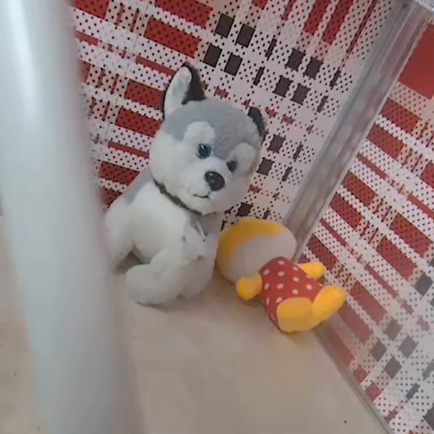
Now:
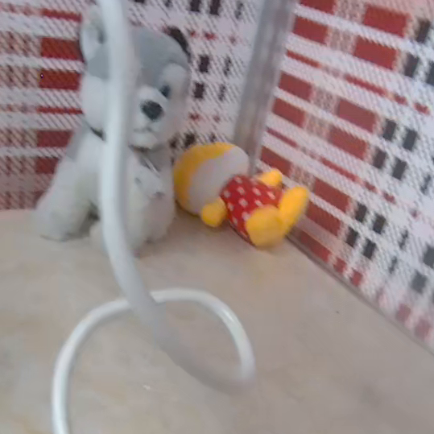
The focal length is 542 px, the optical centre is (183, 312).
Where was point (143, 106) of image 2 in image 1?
[207, 174]
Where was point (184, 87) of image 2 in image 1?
[251, 163]
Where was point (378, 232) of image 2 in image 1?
[405, 354]
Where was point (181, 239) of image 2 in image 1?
[211, 303]
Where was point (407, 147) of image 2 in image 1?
out of view
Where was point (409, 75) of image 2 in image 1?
out of view
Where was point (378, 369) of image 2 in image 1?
out of view
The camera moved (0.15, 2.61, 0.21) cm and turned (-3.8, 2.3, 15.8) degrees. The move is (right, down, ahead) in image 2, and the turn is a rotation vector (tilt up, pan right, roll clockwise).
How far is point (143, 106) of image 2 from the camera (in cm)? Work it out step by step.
In image 1: (207, 174)
Lens distortion: small, but non-square pixels can throw off triangulation
Depth ≈ 53.2 cm
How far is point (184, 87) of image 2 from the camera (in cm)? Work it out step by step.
In image 1: (251, 163)
Lens distortion: small, but non-square pixels can throw off triangulation
Depth ≈ 56.4 cm
